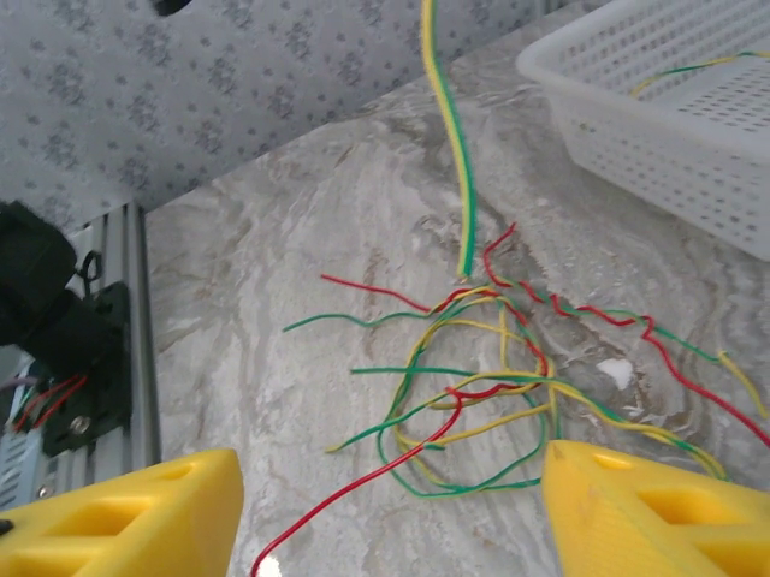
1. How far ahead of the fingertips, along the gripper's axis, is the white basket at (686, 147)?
around 21.2 cm
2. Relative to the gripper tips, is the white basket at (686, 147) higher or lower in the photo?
higher
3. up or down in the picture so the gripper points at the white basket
up
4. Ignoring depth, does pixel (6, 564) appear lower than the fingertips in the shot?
yes
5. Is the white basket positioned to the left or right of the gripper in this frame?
right
